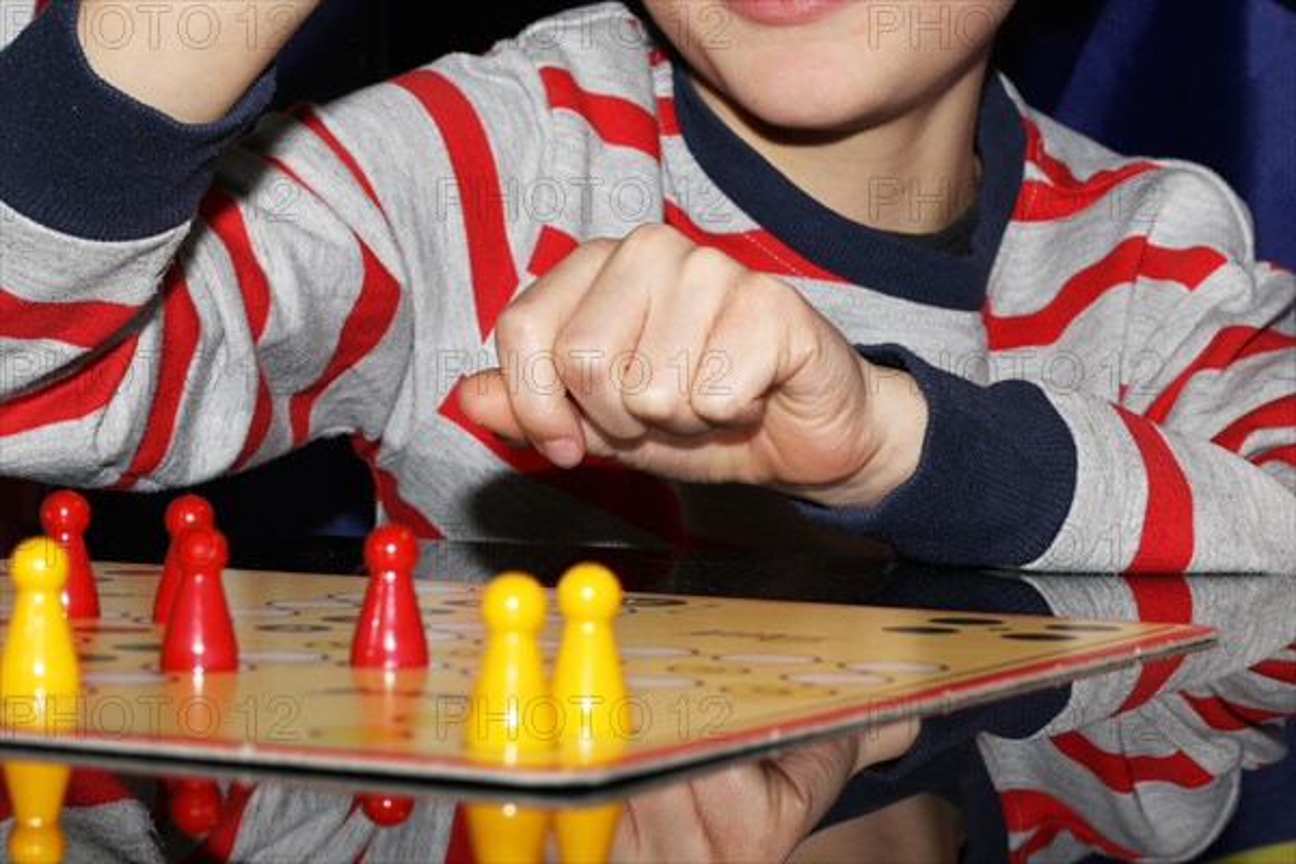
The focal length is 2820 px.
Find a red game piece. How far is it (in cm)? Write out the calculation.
Position in the image: (389, 603)
Edges: (389, 668), (392, 525)
Apparent span = sqrt((392 - 389)^2 + (668 - 525)^2) = 143 px
Physical span ≈ 2.3 cm
Depth = focal length * physical span / apparent span = 2820 * 2.3 / 143 = 45.4 cm
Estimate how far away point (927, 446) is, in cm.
64.6
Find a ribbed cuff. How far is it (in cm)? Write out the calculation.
Position in the image: (973, 474)
Edges: (843, 530), (1063, 422)
Apparent span = sqrt((1063 - 843)^2 + (530 - 422)^2) = 245 px
Physical span ≈ 5.8 cm
Depth = focal length * physical span / apparent span = 2820 * 5.8 / 245 = 66.8 cm
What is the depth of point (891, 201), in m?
0.846
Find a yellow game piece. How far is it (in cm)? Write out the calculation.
Position in the image: (590, 664)
Edges: (586, 564), (592, 757)
Apparent span = sqrt((592 - 586)^2 + (757 - 564)^2) = 193 px
Physical span ≈ 2.9 cm
Depth = focal length * physical span / apparent span = 2820 * 2.9 / 193 = 42.4 cm
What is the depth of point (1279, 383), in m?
0.768
